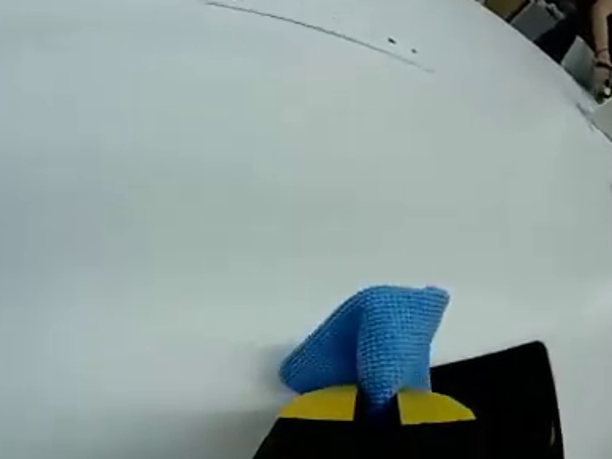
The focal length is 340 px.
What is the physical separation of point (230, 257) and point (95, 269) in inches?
3.27

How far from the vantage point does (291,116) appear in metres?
0.26

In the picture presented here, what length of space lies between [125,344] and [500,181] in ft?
1.26

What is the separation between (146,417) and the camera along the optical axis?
139 mm

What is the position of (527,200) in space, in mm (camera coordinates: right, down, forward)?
(265, -40, 341)

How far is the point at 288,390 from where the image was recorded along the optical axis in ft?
0.56

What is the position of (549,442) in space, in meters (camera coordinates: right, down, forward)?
(0.210, 0.192, 0.195)

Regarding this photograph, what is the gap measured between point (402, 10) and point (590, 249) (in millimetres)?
508

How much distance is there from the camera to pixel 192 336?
0.547ft

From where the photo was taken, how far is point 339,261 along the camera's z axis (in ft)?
0.71

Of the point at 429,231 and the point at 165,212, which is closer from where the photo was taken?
the point at 165,212

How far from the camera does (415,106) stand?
335 mm

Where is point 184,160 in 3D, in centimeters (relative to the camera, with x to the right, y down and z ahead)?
(-8.3, -4.6, 21.2)

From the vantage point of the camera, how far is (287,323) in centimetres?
18.7

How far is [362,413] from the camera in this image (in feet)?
0.33

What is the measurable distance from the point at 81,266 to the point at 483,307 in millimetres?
289

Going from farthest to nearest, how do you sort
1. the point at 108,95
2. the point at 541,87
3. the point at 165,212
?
the point at 541,87 > the point at 108,95 > the point at 165,212

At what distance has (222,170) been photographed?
219 mm

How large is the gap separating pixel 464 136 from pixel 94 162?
0.36 m

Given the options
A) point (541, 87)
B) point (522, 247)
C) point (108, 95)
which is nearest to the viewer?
point (108, 95)

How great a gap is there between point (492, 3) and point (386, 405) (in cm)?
407.1

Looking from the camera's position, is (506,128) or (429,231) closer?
(429,231)

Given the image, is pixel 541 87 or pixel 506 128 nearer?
pixel 506 128
